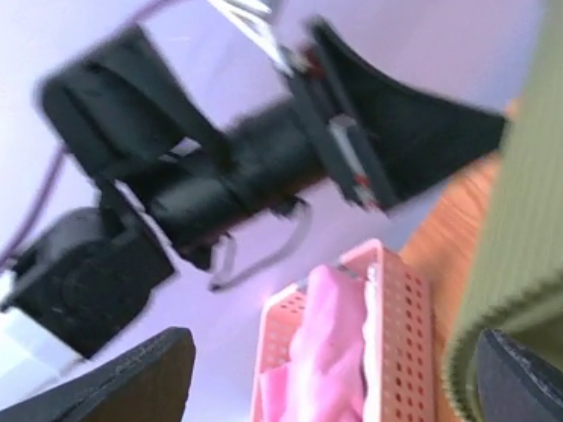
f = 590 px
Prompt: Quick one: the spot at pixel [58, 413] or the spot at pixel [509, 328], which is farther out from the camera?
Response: the spot at pixel [509, 328]

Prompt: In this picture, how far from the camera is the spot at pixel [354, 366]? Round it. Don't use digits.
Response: fifty-three centimetres

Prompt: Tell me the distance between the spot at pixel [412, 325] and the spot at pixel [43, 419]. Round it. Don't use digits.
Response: fifty-one centimetres

